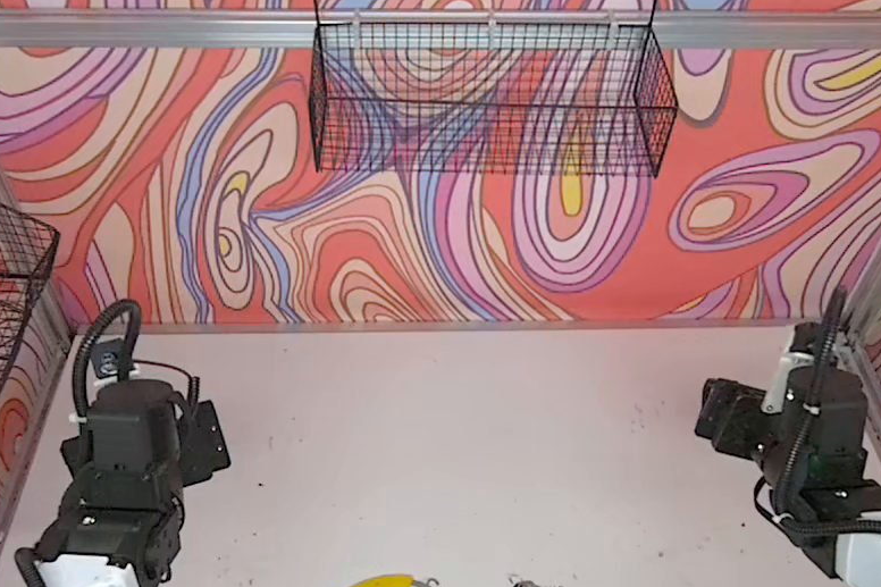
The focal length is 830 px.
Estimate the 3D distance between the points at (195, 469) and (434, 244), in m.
0.555
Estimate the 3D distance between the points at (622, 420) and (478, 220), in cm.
34.0
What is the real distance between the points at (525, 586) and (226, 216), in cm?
63.2
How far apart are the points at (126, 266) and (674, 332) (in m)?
0.819
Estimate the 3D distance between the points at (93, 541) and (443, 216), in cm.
72.5
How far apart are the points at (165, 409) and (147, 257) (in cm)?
61.8
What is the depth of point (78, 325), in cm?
127.3
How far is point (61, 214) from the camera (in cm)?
112.5
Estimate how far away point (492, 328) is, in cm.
129.0
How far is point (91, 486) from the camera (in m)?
0.628
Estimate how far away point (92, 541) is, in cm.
57.2
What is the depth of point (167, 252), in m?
1.183
